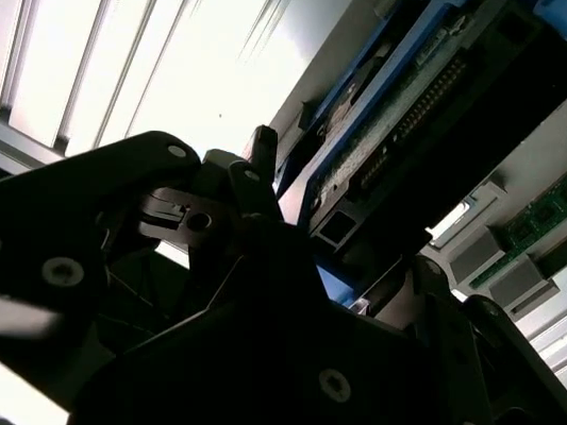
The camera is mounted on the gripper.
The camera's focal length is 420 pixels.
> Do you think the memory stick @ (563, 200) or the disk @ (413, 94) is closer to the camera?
The disk is the nearer one.
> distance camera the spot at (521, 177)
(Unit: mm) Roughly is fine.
I'd estimate 245 millimeters.
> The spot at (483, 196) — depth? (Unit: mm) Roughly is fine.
Depth: 244 millimeters.
